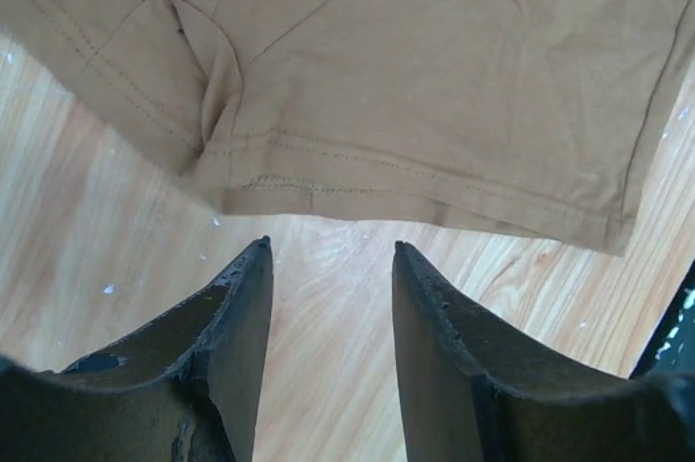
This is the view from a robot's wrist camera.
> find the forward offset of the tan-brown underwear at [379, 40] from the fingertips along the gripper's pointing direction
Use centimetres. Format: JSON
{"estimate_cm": 9.6}
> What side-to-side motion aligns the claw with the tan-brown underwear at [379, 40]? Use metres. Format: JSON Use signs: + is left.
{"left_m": -0.017}
